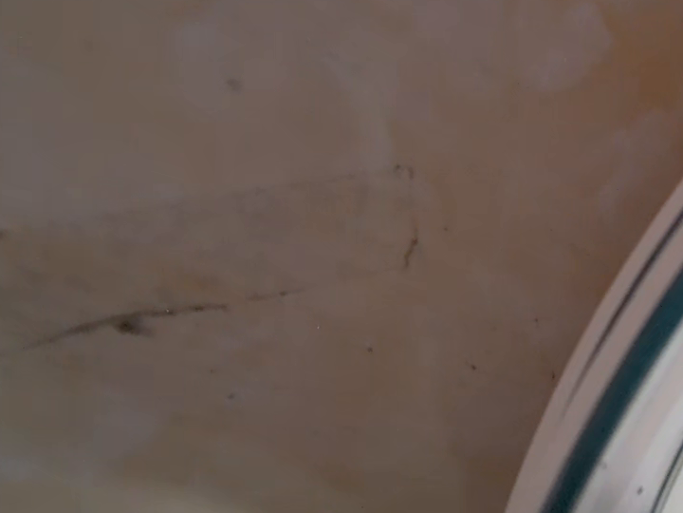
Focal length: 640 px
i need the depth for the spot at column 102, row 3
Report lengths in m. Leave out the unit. 0.069
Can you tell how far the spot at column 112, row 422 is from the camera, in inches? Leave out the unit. 3.3
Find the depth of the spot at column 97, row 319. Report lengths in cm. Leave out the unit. 7.9
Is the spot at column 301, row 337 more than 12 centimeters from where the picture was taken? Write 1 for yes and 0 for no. 0
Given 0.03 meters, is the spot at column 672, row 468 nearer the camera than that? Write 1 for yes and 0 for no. 0
